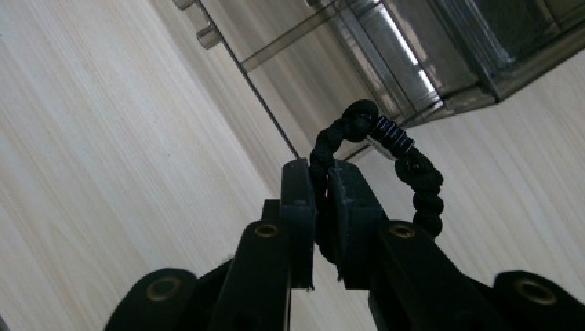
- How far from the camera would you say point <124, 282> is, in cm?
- 21.2 cm
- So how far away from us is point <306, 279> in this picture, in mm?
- 77 mm
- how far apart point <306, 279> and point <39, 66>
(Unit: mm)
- 247 mm
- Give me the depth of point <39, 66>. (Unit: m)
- 0.210 m
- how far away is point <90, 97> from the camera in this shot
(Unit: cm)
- 21.1 cm
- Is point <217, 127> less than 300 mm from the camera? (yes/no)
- yes
